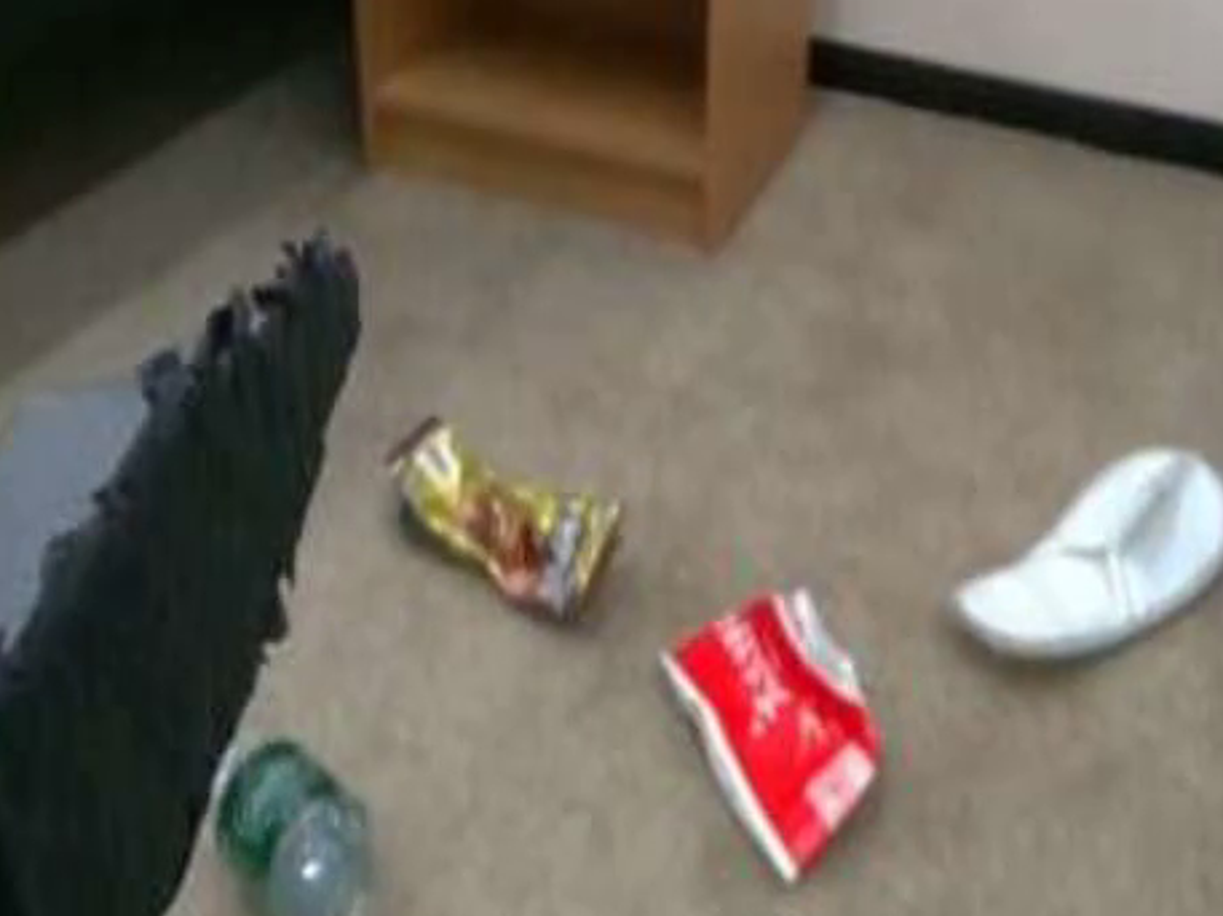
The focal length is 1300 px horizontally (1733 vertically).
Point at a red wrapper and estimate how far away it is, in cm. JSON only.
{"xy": [780, 721], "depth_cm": 78.9}
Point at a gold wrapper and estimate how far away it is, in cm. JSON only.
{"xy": [509, 512], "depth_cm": 92.2}
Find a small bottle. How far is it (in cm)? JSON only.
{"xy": [298, 842], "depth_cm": 66.0}
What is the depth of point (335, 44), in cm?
161.7
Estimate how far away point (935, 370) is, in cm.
114.6
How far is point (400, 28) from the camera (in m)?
1.362
